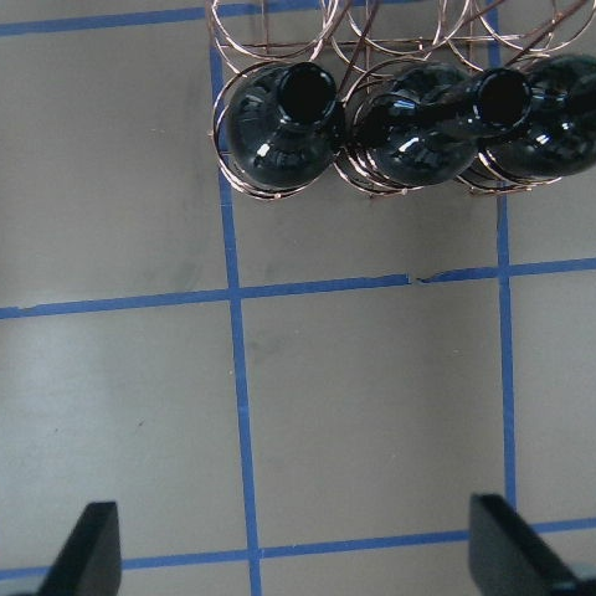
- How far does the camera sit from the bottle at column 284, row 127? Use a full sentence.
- The estimated depth of the bottle at column 284, row 127 from the camera is 9.9 in.
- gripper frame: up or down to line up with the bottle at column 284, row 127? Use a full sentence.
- In the gripper frame, the vertical direction toward the bottle at column 284, row 127 is up.
